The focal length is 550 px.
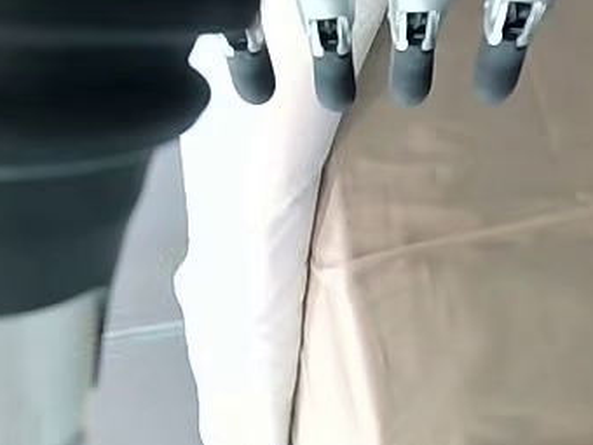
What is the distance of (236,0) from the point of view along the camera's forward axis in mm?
68

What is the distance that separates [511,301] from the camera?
456 mm

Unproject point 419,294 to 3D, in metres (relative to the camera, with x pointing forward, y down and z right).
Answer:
(0.459, 0.059, 0.103)

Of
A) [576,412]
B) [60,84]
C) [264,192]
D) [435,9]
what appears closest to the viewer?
[60,84]

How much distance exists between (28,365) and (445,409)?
406 mm

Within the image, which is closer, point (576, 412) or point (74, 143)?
point (74, 143)

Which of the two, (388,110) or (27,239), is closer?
(27,239)

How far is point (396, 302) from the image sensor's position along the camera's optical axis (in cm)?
46.1

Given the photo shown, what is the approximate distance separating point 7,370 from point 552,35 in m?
0.513

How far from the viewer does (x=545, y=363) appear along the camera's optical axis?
0.442 meters

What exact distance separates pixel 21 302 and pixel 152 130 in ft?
0.081

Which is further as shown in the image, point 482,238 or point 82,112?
point 482,238

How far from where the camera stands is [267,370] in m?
0.563

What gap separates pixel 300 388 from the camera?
551mm

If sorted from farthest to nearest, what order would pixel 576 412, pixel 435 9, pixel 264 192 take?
1. pixel 264 192
2. pixel 576 412
3. pixel 435 9

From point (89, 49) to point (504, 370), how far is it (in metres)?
0.445

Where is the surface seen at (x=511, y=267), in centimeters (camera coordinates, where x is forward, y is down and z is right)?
(45.8, 3.8, 18.2)

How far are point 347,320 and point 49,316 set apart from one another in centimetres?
41.4

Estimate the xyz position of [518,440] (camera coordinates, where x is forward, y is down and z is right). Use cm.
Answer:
(41.0, 16.1, 16.5)

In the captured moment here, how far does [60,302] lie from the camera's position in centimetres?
6.8

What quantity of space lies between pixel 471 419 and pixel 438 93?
0.263 metres

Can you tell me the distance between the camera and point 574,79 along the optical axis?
1.544 feet

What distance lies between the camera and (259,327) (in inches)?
22.01
